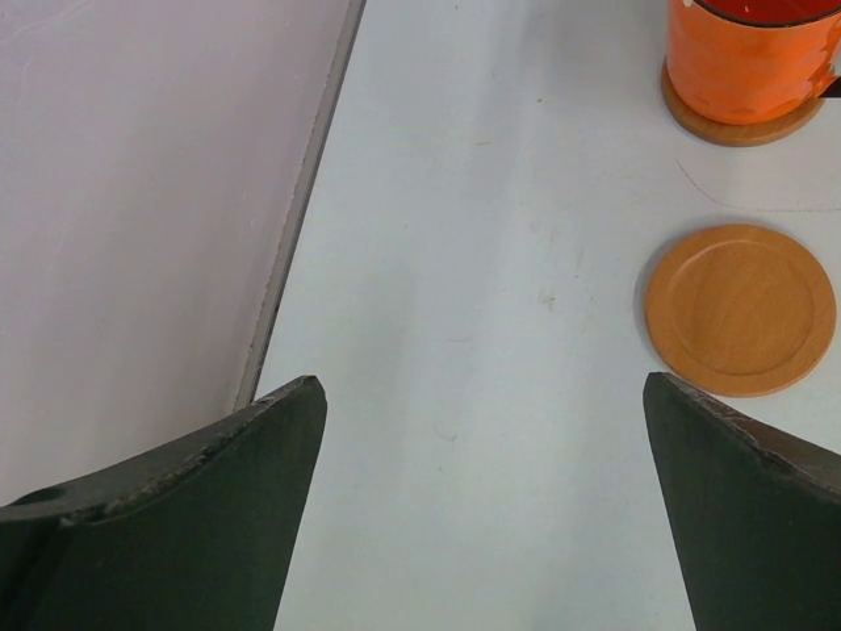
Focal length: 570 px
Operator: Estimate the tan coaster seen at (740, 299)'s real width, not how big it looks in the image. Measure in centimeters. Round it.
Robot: Close to 9 centimeters.
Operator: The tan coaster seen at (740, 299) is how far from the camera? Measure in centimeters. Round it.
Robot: It's 29 centimeters away.
